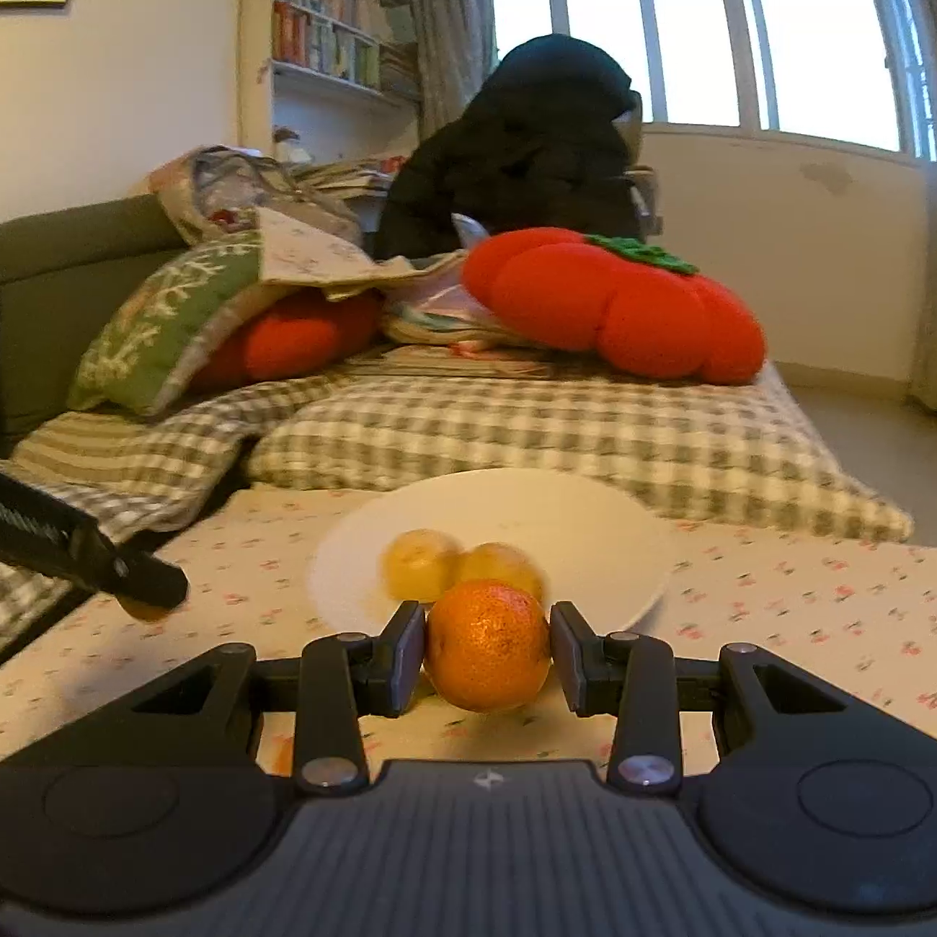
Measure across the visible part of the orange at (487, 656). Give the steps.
Actual span ≈ 3.5 cm
Edge pixels: (487, 579), (487, 711)
Apparent span = 711 − 579 = 132 px
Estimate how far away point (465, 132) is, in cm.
115.3
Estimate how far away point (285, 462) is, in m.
0.493
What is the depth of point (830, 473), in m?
0.372
